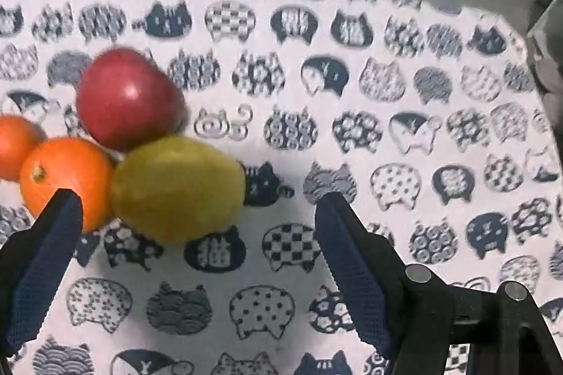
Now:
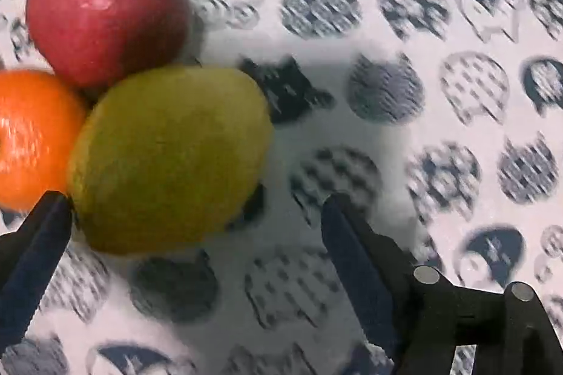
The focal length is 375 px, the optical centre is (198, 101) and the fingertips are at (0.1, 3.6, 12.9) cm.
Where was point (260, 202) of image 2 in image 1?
[242, 255]
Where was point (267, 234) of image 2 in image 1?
[246, 275]
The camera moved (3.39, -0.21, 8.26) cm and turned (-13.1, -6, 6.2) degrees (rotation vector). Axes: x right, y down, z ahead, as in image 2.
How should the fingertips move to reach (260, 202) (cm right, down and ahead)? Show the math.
Same point in image 1: (242, 255)
Lens distortion: too large to triangulate
Depth ≈ 15.7 cm
Right of the camera ≈ 2.7 cm
Down from the camera ≈ 4.4 cm
From the fingertips = (right, down, depth) − fingertips = (2.7, 4.4, 15.7) − (0.1, 3.6, 12.9) = (2.6, 0.8, 2.8) cm
Between the fingers? no
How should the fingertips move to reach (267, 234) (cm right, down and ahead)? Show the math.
Same point in image 1: (246, 275)
Lens distortion: too large to triangulate
Depth ≈ 15.2 cm
Right of the camera ≈ 3.0 cm
Down from the camera ≈ 5.8 cm
From the fingertips = (right, down, depth) − fingertips = (3.0, 5.8, 15.2) − (0.1, 3.6, 12.9) = (2.9, 2.2, 2.3) cm
Between the fingers? no
